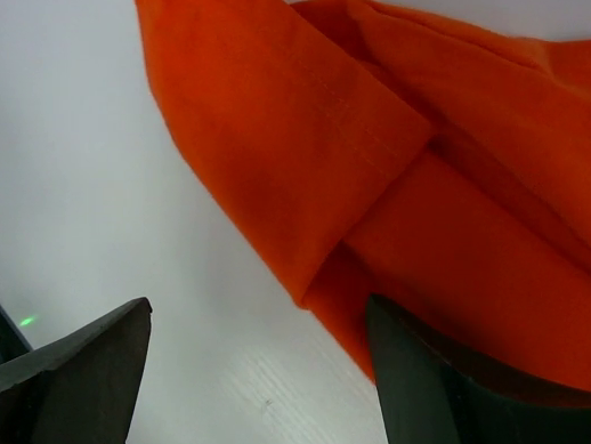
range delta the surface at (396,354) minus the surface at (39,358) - 2.5 cm.
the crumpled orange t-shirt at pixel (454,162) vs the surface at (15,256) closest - The crumpled orange t-shirt at pixel (454,162).
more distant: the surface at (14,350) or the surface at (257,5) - The surface at (14,350).
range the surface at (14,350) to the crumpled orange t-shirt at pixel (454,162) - 39.0 cm.
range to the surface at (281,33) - 15.9 cm.
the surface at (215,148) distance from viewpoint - 17.9 cm.
